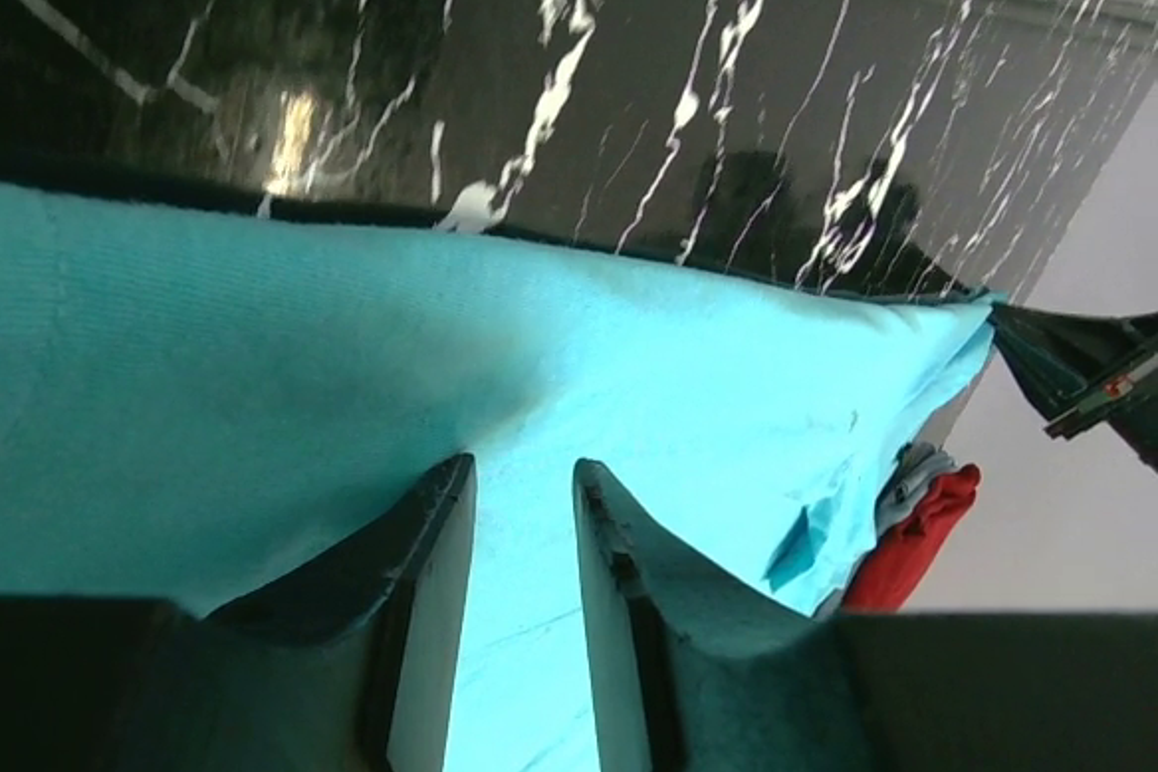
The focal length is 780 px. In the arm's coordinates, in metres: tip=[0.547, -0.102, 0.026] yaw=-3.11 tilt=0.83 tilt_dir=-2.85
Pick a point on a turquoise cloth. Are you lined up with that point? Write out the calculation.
Turquoise cloth: at (147, 399)
Spot straight below the gripper: (493, 452)
Error right in the picture: about -0.055 m
Error up in the picture: about 0.046 m
Picture right, in the arm's axes = (cos(yaw), sin(yaw)) = (cos(-3.11), sin(-3.11)) = (-1.000, -0.032)
Picture up, in the arm's axes = (-sin(yaw), cos(yaw)) = (0.032, -1.000)
Move = error right * picture right + error up * picture up = -0.055 * (-1.000, -0.032) + 0.046 * (0.032, -1.000) = (0.056, -0.044) m
New position = tip + move = (0.547, -0.102) + (0.056, -0.044) = (0.603, -0.146) m
Distance to move = sqrt(0.056^2 + (-0.044)^2) = 0.071 m
Lined up (within 0.02 m)? 0.071 >= 0.02, so no
